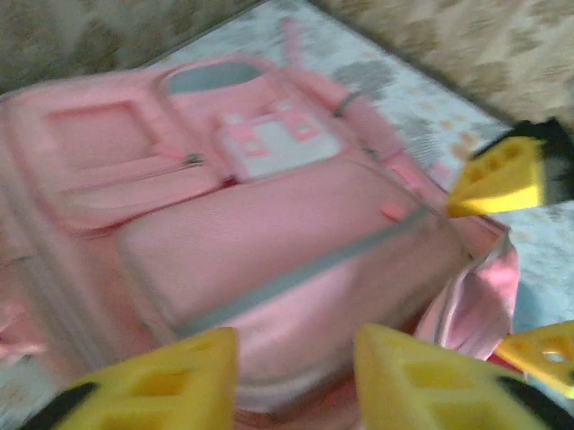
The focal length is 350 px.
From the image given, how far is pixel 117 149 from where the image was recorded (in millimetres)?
270

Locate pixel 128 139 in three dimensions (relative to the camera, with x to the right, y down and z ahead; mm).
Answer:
(-130, -61, 279)

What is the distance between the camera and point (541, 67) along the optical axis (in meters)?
0.556

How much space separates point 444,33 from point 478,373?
0.672 m

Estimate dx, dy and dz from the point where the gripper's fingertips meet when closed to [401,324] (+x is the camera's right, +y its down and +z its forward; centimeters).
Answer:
(6.1, 2.8, 10.4)

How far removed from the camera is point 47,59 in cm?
34.0

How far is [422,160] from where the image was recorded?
474 millimetres

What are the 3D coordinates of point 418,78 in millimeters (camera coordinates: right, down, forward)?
(216, -231, 585)

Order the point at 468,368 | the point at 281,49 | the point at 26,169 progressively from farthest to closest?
1. the point at 281,49
2. the point at 26,169
3. the point at 468,368

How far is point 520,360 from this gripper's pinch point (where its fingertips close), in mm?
133

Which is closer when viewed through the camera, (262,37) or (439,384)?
(439,384)

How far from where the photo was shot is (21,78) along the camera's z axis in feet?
1.075

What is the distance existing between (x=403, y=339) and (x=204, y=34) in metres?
0.531

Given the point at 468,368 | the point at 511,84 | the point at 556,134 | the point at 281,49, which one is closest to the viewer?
the point at 468,368

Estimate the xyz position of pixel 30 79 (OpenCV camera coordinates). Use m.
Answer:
(-0.252, -0.133, 0.336)

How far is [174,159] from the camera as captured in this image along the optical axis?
27.2 centimetres

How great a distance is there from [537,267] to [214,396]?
1.575 ft

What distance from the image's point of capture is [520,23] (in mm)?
533

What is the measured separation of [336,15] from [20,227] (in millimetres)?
654

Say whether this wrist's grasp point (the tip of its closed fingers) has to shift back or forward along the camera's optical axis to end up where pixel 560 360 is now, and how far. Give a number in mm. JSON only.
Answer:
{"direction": "forward", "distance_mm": 64}

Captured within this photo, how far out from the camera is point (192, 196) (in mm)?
249

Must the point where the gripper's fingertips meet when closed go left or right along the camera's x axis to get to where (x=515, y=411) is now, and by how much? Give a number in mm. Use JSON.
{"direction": "right", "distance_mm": 33}

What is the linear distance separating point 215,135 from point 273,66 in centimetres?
13.7

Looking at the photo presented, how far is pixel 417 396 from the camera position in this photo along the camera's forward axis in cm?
5.9

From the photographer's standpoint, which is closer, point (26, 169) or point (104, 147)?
point (26, 169)

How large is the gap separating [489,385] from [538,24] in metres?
0.657

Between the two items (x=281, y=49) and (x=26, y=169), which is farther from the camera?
(x=281, y=49)
